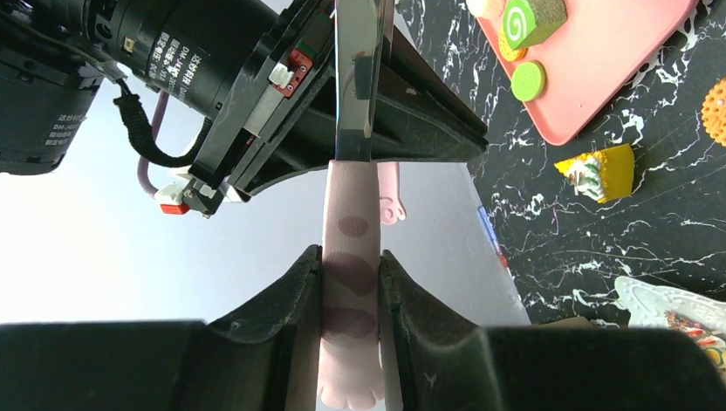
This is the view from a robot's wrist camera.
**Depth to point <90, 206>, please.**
26.7in.

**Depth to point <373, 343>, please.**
4.8in.

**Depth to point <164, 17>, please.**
5.5in.

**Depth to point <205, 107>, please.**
6.2in.

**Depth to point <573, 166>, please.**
14.2in.

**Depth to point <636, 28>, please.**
11.6in.

